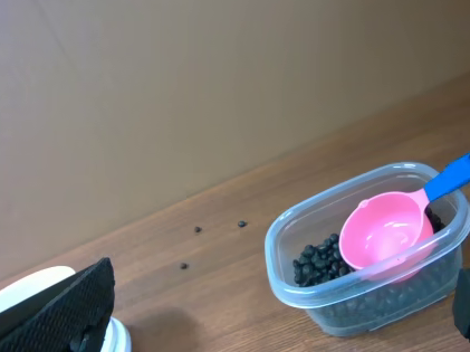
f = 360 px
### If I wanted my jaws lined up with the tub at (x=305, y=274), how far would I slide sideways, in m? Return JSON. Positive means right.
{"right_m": 0.012}

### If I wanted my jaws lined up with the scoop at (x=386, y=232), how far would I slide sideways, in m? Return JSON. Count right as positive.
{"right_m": 0.078}

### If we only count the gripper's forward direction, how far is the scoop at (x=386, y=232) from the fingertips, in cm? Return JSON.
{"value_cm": 17.1}

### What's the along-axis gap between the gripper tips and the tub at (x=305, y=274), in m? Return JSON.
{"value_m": 0.168}

